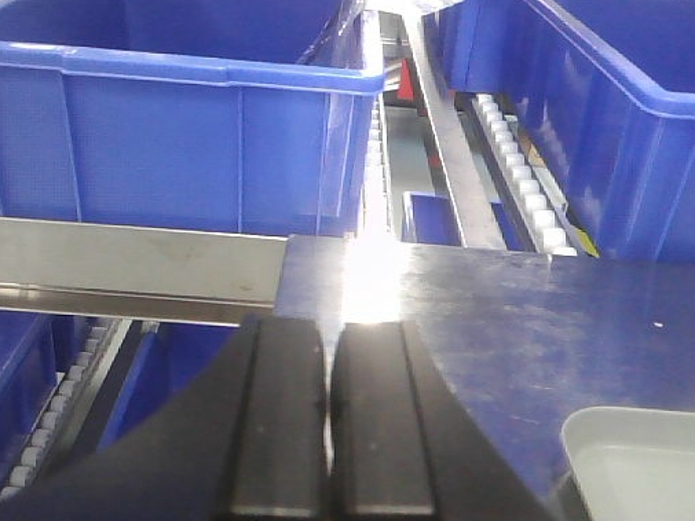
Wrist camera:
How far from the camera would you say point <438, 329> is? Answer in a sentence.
Point <438, 329> sits about 46.3 centimeters away.

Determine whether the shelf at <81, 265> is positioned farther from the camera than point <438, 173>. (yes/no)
no

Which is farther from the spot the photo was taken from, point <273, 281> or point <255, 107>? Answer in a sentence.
Point <273, 281> is further away.

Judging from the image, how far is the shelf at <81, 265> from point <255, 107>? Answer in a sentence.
The distance is about 23.3 centimeters.

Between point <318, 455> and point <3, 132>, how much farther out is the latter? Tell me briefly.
Roughly 44.3 centimeters.

